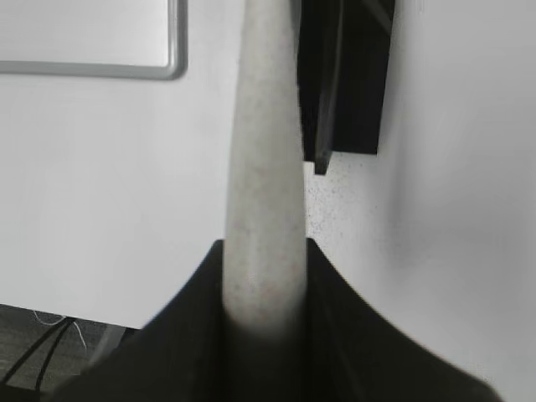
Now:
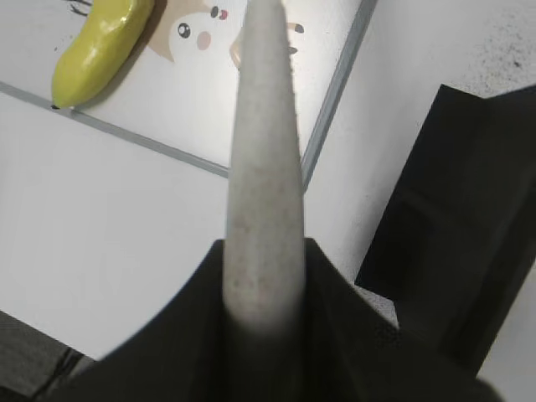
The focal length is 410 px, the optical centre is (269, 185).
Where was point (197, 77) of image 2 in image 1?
out of view
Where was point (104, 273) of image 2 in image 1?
[25, 222]
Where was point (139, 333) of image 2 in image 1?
on the gripper
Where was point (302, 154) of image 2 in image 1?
[169, 22]
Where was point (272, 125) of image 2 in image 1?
moved
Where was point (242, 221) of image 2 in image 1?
moved
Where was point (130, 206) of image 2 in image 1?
[26, 143]
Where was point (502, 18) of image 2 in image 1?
out of view
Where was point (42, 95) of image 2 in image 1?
out of view
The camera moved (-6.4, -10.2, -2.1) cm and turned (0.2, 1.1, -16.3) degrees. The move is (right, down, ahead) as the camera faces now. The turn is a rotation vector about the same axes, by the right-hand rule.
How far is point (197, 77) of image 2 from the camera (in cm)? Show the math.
Same point in image 1: out of view, so can't triangulate
Depth by eye ≈ 31.2 cm
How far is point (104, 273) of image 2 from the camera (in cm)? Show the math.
Same point in image 1: (25, 222)
Lens distortion: small
With the camera's turn undone = (25, 222) rotated by (-0.2, -1.1, 16.3) degrees = (14, 152)
Parallax in y = 152 − 273 = -121 px
Pixels from centre = 152 − 185 = -33 px
Depth = (focal length × move down − pixels from centre × move ahead) / parallax = (410 × (-10.2) − (-33) × (-2.1)) / (-121) = (-4182 − 69.3) / (-121) = -4251.3 / (-121) = 35.1 cm
